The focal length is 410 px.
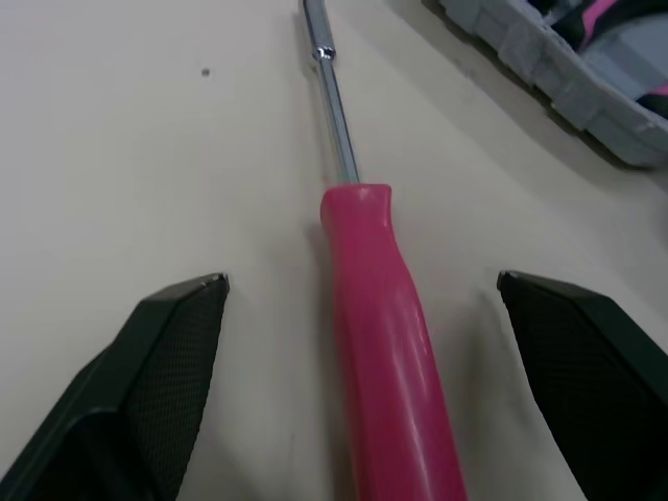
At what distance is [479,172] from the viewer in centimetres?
12.6

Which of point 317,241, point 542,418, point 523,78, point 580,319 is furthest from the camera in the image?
point 523,78

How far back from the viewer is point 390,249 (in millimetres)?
93

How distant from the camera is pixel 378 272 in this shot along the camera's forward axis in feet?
0.293

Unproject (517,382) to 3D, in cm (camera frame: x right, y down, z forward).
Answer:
(4.4, 3.1, 9.6)

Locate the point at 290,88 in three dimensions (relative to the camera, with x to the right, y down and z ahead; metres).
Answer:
(-0.014, -0.054, 0.136)

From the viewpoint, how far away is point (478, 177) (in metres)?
0.125

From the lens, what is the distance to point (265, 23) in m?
0.149

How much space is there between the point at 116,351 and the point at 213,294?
0.029 metres

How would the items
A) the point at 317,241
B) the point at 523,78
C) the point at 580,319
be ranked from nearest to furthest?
the point at 580,319, the point at 317,241, the point at 523,78

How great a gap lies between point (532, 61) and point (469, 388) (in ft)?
0.360

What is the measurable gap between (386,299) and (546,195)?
70 millimetres

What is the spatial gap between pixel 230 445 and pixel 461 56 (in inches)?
5.60

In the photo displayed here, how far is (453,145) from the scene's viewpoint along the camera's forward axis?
0.130m

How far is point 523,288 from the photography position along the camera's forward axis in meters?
0.089

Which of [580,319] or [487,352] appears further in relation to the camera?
[487,352]

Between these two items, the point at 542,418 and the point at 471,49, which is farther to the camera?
the point at 471,49

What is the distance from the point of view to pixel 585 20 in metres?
0.134

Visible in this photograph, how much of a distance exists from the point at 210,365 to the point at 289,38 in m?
0.116

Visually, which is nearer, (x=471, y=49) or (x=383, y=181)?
(x=383, y=181)

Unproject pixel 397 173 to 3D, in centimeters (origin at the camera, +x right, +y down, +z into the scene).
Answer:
(1.9, -2.3, 12.3)

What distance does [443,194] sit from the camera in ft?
0.400

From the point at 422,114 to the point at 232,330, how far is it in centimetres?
9.0
